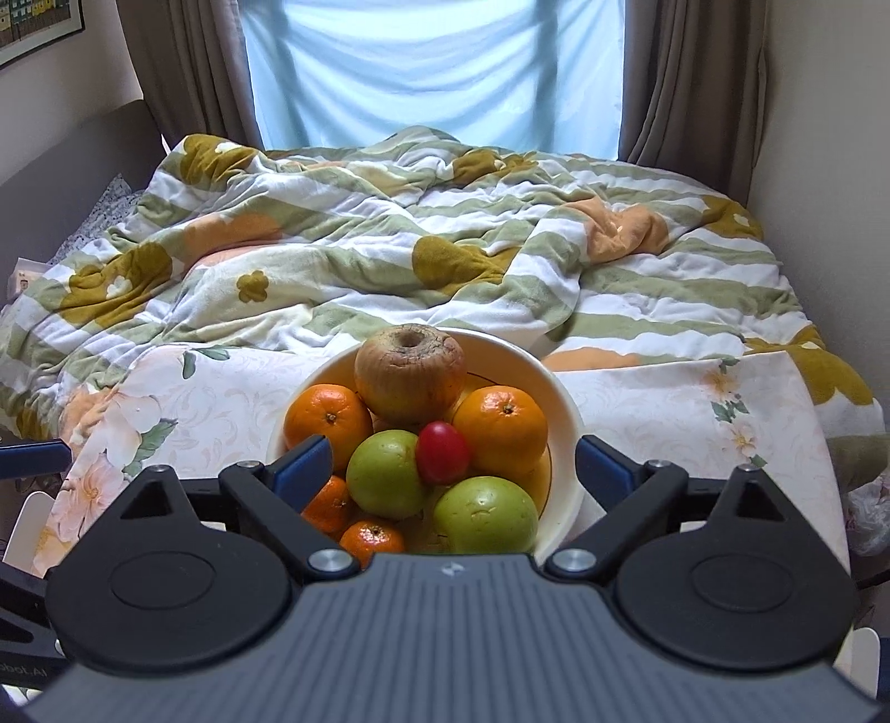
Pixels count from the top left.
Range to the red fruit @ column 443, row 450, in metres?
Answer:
approximately 0.21 metres
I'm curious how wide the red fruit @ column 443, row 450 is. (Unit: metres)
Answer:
approximately 0.03 metres
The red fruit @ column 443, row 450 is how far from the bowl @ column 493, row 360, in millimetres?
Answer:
approximately 99 millimetres
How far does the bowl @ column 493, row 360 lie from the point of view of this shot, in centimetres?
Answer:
approximately 29 centimetres
